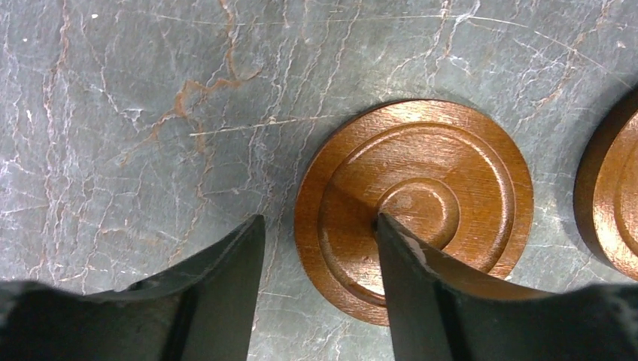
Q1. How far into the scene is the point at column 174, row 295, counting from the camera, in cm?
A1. About 6.4cm.

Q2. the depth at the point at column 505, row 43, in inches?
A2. About 5.5in.

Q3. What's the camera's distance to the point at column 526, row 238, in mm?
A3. About 151mm.

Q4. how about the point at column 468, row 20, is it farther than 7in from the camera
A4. No.

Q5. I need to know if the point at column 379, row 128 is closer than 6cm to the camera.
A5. No.

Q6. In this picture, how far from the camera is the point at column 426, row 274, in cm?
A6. About 8.2cm.

